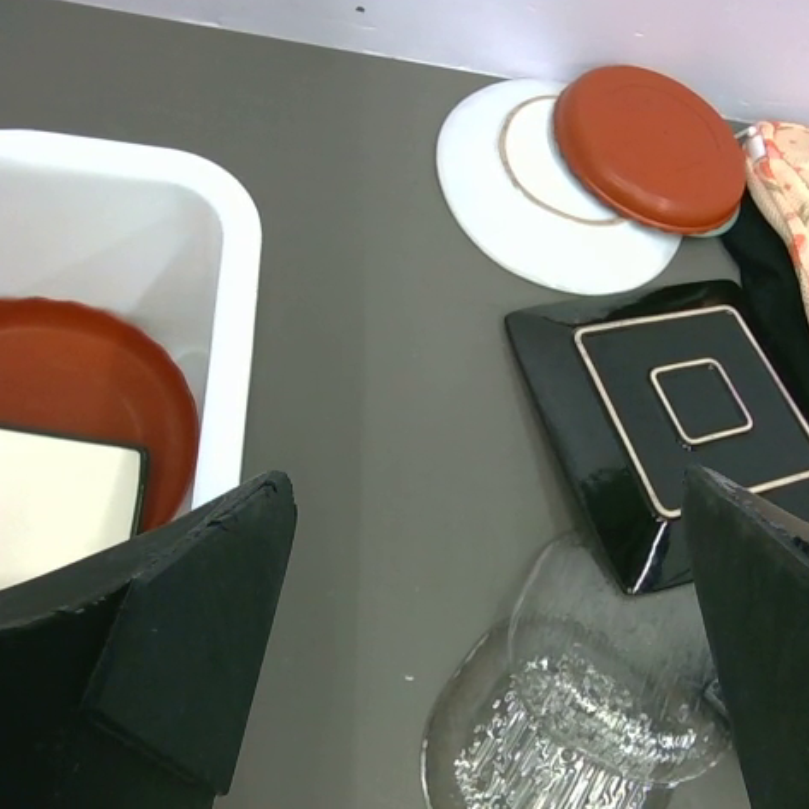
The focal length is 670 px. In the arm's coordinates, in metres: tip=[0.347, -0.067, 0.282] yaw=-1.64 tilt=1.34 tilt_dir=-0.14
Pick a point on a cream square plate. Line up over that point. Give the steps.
Cream square plate: at (19, 501)
Spot straight below the gripper: (368, 631)
Gap right in the image ≈ -0.175 m
Gap up in the image ≈ 0.046 m
Image right, in the arm's axes = (cos(yaw), sin(yaw)) = (cos(-1.64), sin(-1.64)) = (-0.069, -0.998)
Image up, in the arm's axes = (-sin(yaw), cos(yaw)) = (0.998, -0.069)
Move = gap right · image right + gap up · image up = -0.175 · (-0.069, -0.998) + 0.046 · (0.998, -0.069) = (0.058, 0.171) m
Goal = tip + move = (0.347, -0.067) + (0.058, 0.171) = (0.405, 0.104) m
Distance to move = √(0.058² + 0.171²) = 0.181 m
Lined up before moving (within 0.02 m)? 0.181 ≥ 0.02, so no
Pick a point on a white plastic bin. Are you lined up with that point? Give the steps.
White plastic bin: at (233, 245)
Spot straight below the gripper: (368, 631)
Gap right in the image ≈ -0.084 m
Gap up in the image ≈ 0.137 m
Image right, in the arm's axes = (cos(yaw), sin(yaw)) = (cos(-1.64), sin(-1.64)) = (-0.069, -0.998)
Image up, in the arm's axes = (-sin(yaw), cos(yaw)) = (0.998, -0.069)
Move = gap right · image right + gap up · image up = -0.084 · (-0.069, -0.998) + 0.137 · (0.998, -0.069) = (0.143, 0.074) m
Goal = tip + move = (0.347, -0.067) + (0.143, 0.074) = (0.490, 0.007) m
Distance to move = √(0.143² + 0.074²) = 0.161 m
Lined up (within 0.02 m)? 0.161 ≥ 0.02, so no
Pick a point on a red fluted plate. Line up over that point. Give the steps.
Red fluted plate: at (62, 373)
Spot straight below the gripper: (368, 631)
Gap right in the image ≈ -0.183 m
Gap up in the image ≈ 0.127 m
Image right, in the arm's axes = (cos(yaw), sin(yaw)) = (cos(-1.64), sin(-1.64)) = (-0.069, -0.998)
Image up, in the arm's axes = (-sin(yaw), cos(yaw)) = (0.998, -0.069)
Move = gap right · image right + gap up · image up = -0.183 · (-0.069, -0.998) + 0.127 · (0.998, -0.069) = (0.139, 0.174) m
Goal = tip + move = (0.347, -0.067) + (0.139, 0.174) = (0.486, 0.107) m
Distance to move = √(0.139² + 0.174²) = 0.223 m
Lined up before moving (within 0.02 m)? 0.223 ≥ 0.02, so no
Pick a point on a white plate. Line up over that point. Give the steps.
White plate: at (507, 194)
Spot straight below the gripper: (368, 631)
Gap right in the image ≈ 0.074 m
Gap up in the image ≈ 0.307 m
Image right, in the arm's axes = (cos(yaw), sin(yaw)) = (cos(-1.64), sin(-1.64)) = (-0.069, -0.998)
Image up, in the arm's axes = (-sin(yaw), cos(yaw)) = (0.998, -0.069)
Move = gap right · image right + gap up · image up = 0.074 · (-0.069, -0.998) + 0.307 · (0.998, -0.069) = (0.301, -0.095) m
Goal = tip + move = (0.347, -0.067) + (0.301, -0.095) = (0.648, -0.162) m
Distance to move = √(0.301² + (-0.095)²) = 0.316 m
Lined up before moving (within 0.02 m)? 0.316 ≥ 0.02, so no
